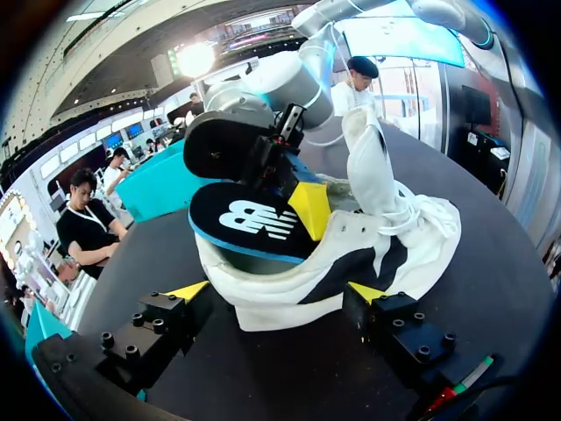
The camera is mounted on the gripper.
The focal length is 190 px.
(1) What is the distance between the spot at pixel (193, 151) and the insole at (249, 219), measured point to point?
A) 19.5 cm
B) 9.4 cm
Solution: B
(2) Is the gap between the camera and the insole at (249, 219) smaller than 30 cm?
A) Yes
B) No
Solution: A
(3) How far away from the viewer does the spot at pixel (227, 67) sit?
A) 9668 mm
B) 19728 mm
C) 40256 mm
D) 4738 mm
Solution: D
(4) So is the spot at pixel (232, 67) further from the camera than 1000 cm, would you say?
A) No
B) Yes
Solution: A
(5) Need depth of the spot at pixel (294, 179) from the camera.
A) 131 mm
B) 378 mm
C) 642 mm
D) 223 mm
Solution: A
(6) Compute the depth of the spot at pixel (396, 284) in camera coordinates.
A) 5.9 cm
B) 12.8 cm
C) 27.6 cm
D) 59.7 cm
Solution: B
